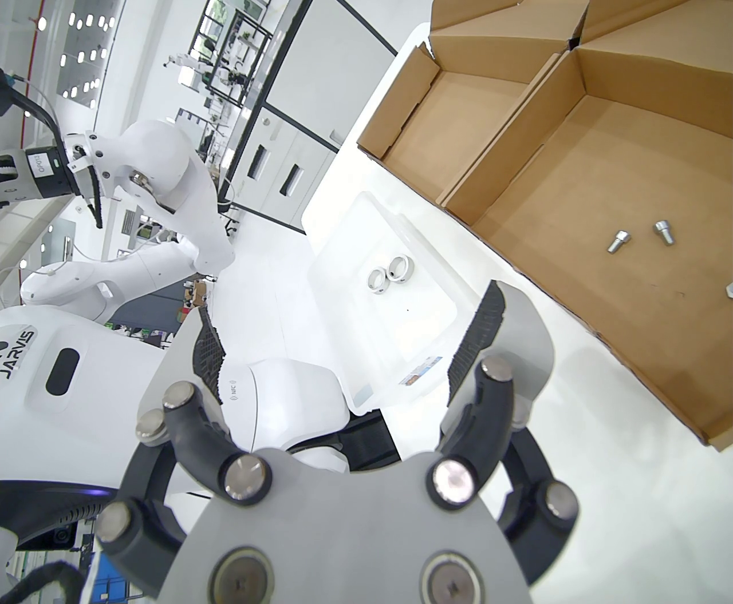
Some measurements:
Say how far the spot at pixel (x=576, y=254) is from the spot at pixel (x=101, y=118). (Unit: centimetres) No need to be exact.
Roughly 784 cm.
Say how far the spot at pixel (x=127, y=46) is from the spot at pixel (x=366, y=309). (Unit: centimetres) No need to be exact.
Roughly 733 cm.
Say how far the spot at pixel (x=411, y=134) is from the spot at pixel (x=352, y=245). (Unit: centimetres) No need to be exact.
Roughly 26 cm.
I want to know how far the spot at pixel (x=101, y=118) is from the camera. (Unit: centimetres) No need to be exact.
I'd estimate 515 cm.
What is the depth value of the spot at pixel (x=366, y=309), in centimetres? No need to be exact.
About 54 cm from the camera.
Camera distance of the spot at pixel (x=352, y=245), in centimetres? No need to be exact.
Roughly 54 cm.
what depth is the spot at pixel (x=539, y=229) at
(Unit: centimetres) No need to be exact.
Its depth is about 31 cm.
